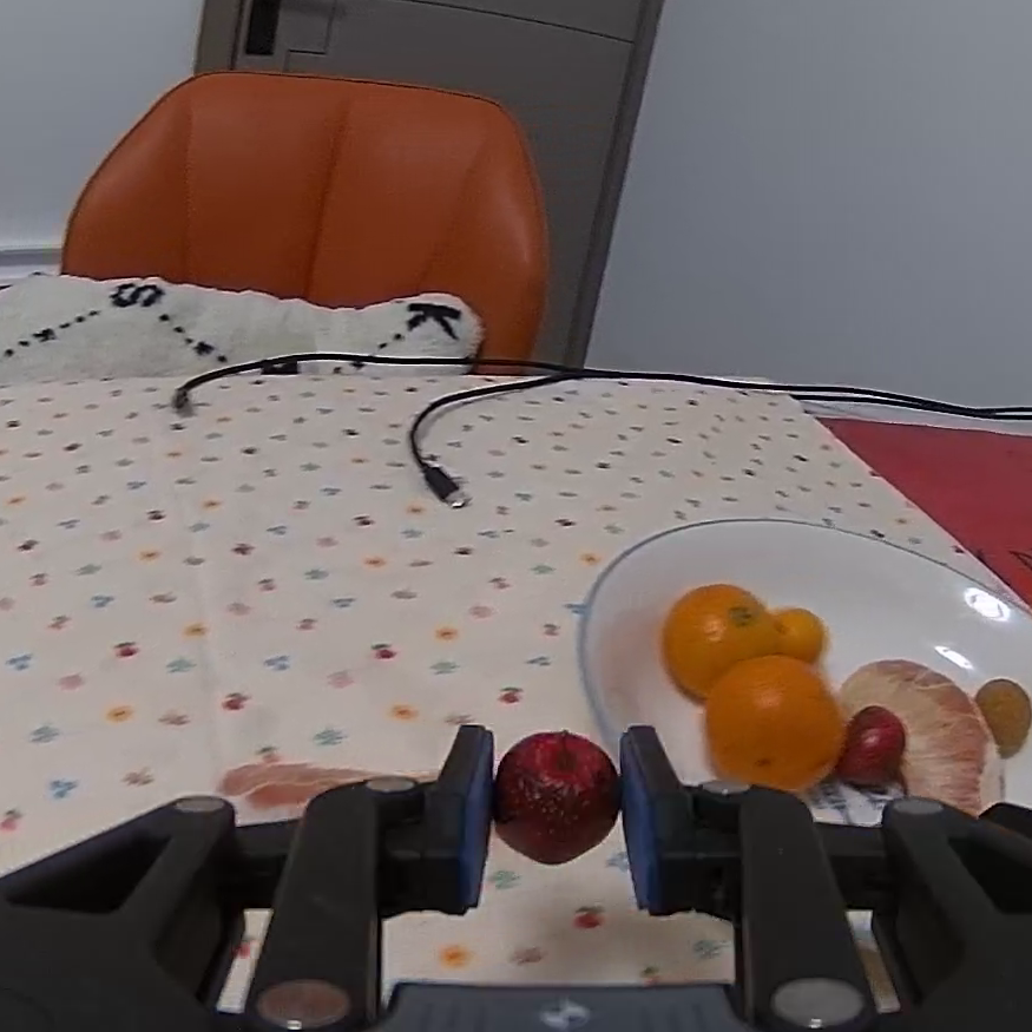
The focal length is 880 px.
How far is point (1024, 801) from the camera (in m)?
0.273
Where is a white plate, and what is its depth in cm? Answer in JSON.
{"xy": [924, 566], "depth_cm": 34.3}
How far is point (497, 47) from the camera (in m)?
1.512
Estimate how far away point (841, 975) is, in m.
0.064
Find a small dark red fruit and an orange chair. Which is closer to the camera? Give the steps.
Small dark red fruit: at (556, 796), depth ≈ 13.3 cm
Orange chair: at (323, 212), depth ≈ 81.9 cm
Comparison: 13.3 < 81.9
Closer: small dark red fruit
